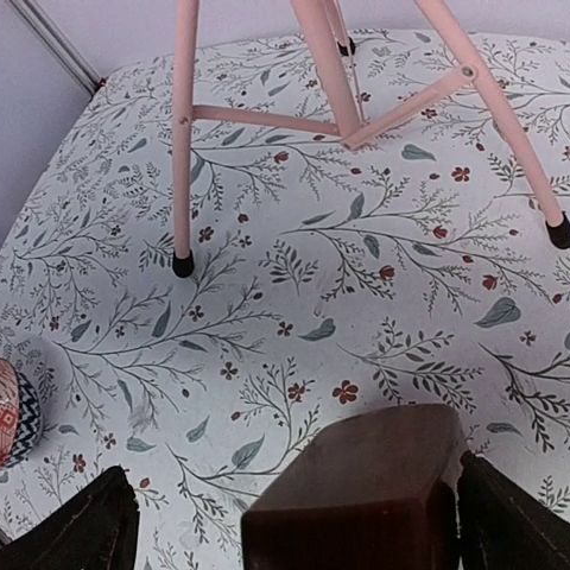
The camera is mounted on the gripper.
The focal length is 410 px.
> Gust hitting the slanting leg located at (x=187, y=24) on its outward-facing side: would it move left or right in the photo?
right
> If a spotlight crossed the photo starting at the right edge, would it light the slanting leg located at (x=187, y=24) after or before lighting the centre?
after
